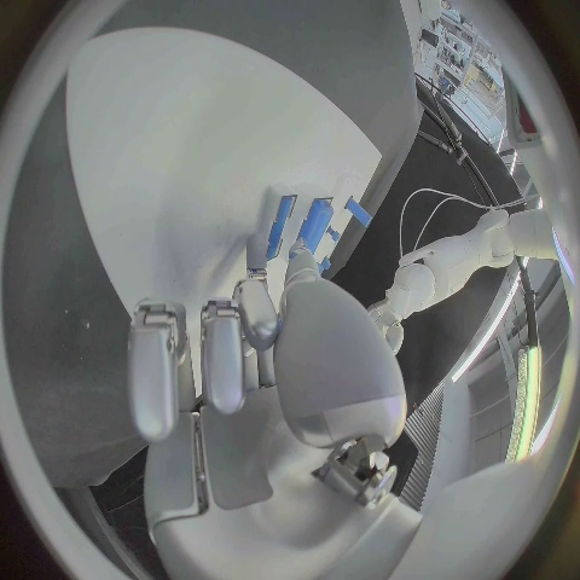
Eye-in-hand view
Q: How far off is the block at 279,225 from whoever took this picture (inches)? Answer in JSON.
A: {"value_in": 4.9}
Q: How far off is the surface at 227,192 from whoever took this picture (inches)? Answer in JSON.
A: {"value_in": 3.5}
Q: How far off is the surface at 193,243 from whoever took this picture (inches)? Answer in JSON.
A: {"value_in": 3.6}
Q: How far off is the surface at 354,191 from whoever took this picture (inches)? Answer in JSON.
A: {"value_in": 9.6}
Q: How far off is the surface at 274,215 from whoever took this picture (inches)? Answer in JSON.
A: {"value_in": 5.0}
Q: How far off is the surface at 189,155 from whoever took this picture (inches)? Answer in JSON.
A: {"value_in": 2.3}
